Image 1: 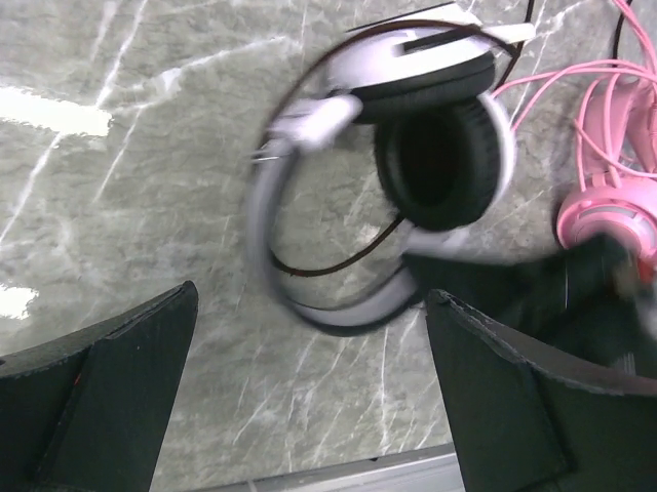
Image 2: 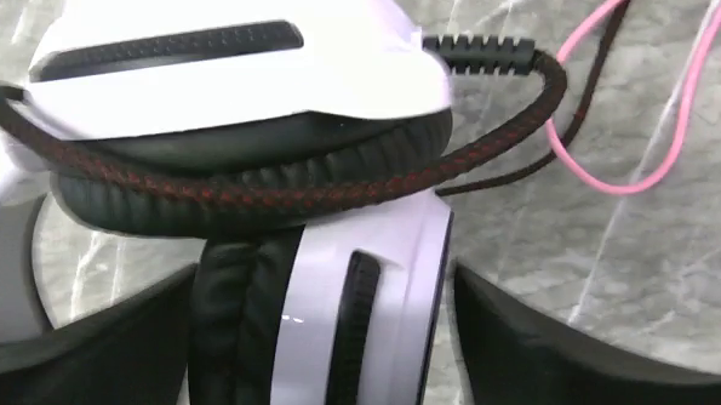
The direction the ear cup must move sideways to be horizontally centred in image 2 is right.
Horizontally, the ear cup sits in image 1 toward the right.
